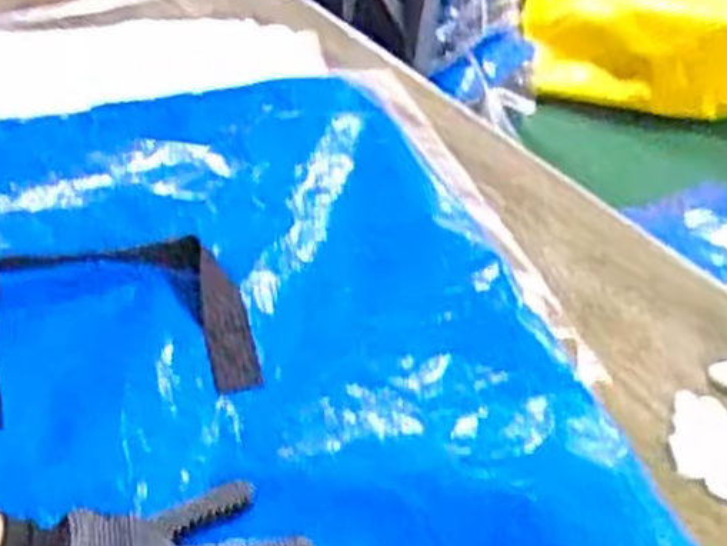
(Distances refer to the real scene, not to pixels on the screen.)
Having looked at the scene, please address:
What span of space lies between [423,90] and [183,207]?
377 millimetres

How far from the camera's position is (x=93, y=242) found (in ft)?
2.030

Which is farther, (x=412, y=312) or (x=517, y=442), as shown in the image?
(x=412, y=312)

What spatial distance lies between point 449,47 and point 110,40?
0.762 m

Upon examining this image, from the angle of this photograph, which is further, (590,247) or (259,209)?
(590,247)

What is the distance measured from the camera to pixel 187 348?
60.4 cm

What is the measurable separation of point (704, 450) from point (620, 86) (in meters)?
1.365

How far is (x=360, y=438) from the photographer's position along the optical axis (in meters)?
0.586

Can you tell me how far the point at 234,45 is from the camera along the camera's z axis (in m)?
1.017

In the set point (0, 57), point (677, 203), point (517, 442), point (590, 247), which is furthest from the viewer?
point (677, 203)

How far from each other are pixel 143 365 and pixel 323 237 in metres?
0.157

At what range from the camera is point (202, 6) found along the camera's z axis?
103.6 cm

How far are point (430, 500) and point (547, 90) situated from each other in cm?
143.1

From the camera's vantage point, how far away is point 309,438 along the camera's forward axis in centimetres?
58.5

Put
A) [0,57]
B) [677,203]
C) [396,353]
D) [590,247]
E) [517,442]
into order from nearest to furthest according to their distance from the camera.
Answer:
[517,442] < [396,353] < [590,247] < [0,57] < [677,203]

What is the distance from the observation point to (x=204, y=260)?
63.1cm

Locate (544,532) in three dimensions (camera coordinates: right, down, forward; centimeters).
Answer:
(9.0, 12.9, 52.6)

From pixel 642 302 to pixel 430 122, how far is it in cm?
26.3

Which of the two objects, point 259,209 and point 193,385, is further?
point 259,209

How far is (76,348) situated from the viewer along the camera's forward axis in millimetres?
586

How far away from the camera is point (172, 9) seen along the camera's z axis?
3.389 feet

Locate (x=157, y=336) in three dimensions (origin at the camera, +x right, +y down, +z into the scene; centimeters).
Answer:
(-12.1, 3.7, 60.3)

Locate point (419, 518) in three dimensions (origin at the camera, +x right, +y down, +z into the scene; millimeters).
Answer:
(29, 127, 543)
